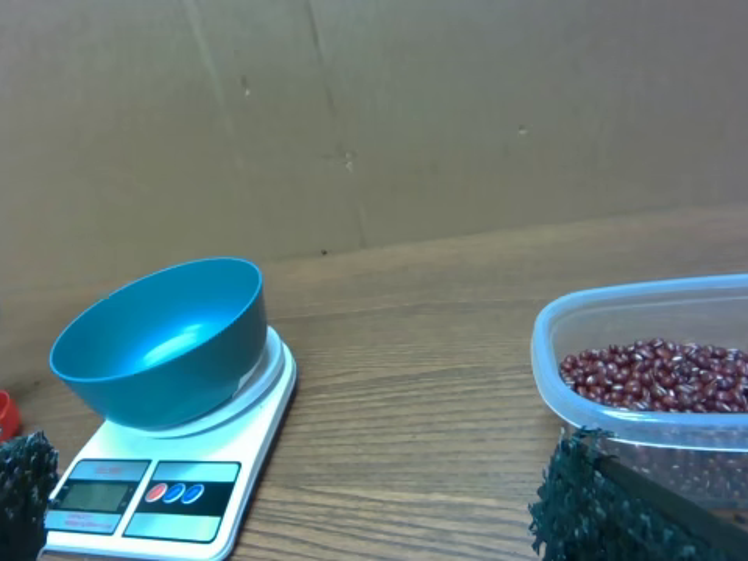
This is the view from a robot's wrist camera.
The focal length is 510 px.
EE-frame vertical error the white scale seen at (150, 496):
0.199 m down
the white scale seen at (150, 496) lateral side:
Left
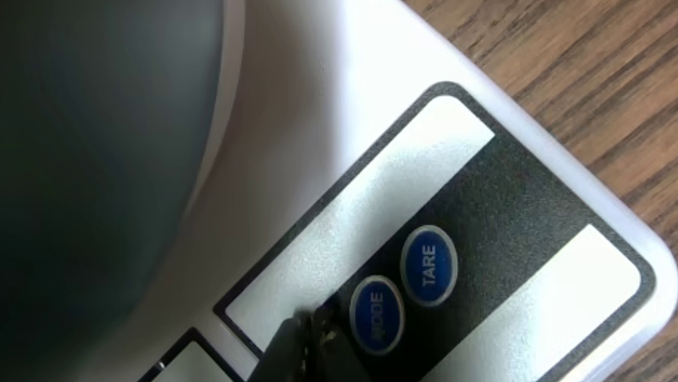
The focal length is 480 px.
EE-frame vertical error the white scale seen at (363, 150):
0.034 m up
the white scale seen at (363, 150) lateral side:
Right
